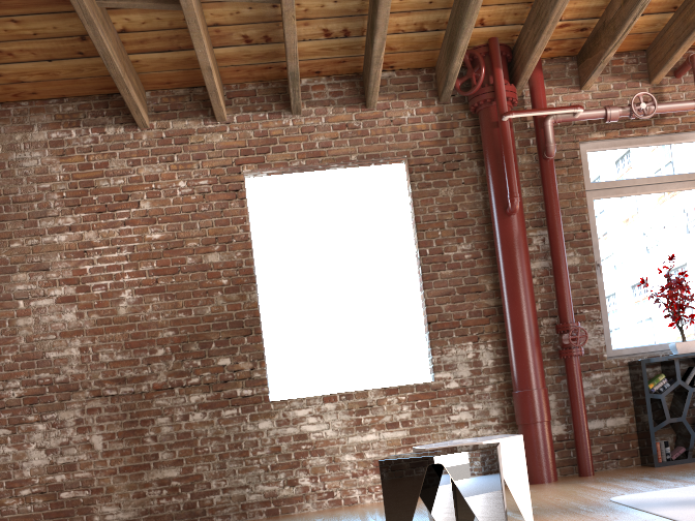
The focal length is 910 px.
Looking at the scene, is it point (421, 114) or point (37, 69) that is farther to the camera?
point (421, 114)

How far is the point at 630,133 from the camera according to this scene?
7482 mm

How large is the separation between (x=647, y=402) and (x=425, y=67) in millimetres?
3185

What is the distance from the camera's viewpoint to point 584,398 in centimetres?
690

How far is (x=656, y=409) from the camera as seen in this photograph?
6.97m

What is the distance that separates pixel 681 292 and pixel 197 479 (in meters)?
4.00

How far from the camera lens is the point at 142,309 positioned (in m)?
7.11

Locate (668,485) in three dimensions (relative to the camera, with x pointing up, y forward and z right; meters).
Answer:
(-1.42, 5.55, 2.05)

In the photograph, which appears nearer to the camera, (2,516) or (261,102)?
(2,516)

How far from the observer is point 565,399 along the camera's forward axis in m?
7.10

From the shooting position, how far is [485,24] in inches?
270

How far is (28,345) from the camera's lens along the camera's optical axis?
277 inches

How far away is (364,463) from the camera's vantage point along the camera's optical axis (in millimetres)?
6960

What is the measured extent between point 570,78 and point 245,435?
3.87 meters

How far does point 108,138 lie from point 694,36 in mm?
4459

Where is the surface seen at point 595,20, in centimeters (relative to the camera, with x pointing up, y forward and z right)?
(179, 697, 185)

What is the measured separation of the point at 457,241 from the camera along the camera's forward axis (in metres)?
7.28

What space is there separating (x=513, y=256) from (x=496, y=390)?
3.49ft

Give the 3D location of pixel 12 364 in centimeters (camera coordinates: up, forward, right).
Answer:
(-79, 702, -249)

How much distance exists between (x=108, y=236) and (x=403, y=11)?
2.76m
